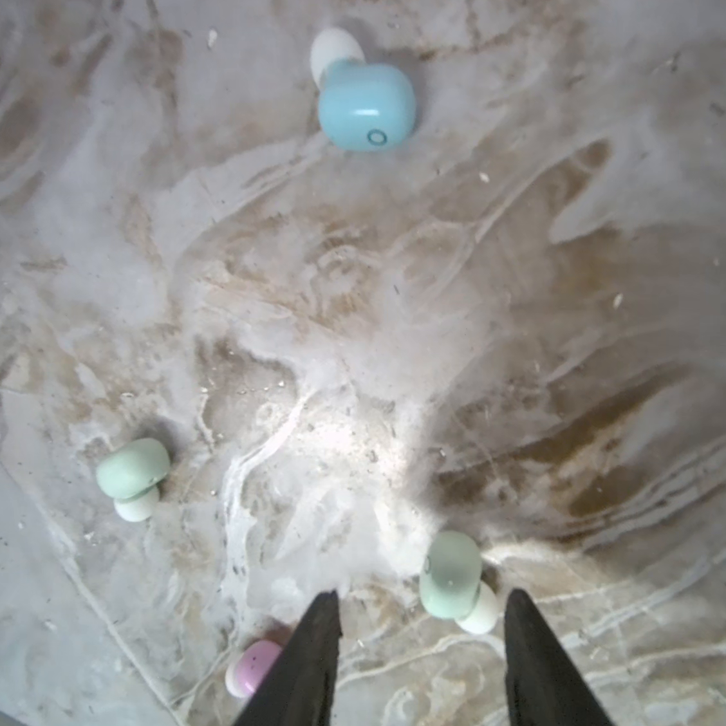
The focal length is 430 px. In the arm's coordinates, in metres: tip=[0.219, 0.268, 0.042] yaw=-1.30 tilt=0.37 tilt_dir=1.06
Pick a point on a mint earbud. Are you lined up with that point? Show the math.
Mint earbud: at (452, 575)
Spot straight below the gripper: (449, 549)
Offset right in the image ≈ 0.002 m
Offset up in the image ≈ -0.006 m
Image right, in the arm's axes = (cos(yaw), sin(yaw)) = (cos(-1.30), sin(-1.30)) = (0.267, -0.964)
Image up, in the arm's axes = (-sin(yaw), cos(yaw)) = (0.964, 0.267)
Move = offset right × image right + offset up × image up = 0.002 × (0.267, -0.964) + (-0.006) × (0.964, 0.267) = (-0.005, -0.004) m
New position = tip + move = (0.219, 0.268) + (-0.005, -0.004) = (0.214, 0.264) m
Distance to move = √((-0.005)² + (-0.004)²) = 0.006 m
Lined up (within 0.02 m)? 0.006 < 0.02, so yes
